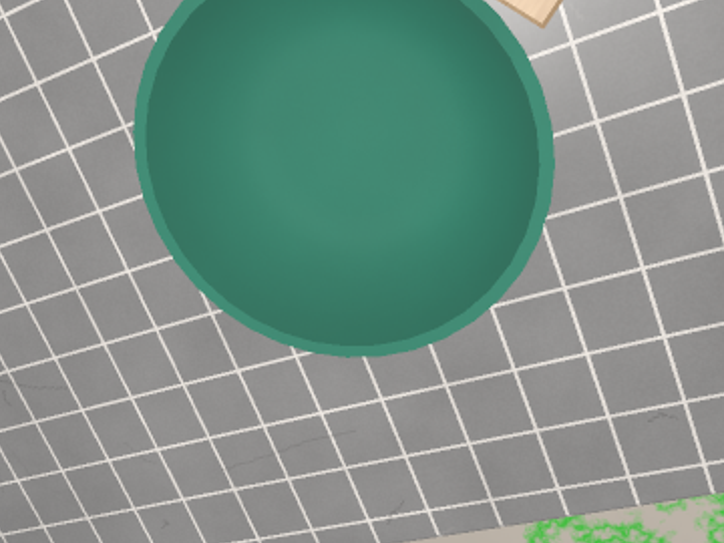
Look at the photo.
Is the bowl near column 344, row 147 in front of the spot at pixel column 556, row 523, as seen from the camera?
yes
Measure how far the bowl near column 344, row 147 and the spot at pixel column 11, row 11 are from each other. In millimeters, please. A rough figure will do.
roughly 92 mm
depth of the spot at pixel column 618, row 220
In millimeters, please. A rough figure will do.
roughly 223 mm
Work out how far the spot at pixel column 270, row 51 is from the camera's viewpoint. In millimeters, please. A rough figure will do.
roughly 220 mm
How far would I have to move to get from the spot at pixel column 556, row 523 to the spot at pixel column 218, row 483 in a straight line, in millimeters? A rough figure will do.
roughly 904 mm
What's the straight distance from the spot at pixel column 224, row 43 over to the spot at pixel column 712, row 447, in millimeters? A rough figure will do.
roughly 152 mm
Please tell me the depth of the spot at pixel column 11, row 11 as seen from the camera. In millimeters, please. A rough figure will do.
roughly 236 mm
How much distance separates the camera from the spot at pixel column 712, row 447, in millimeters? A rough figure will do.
roughly 240 mm
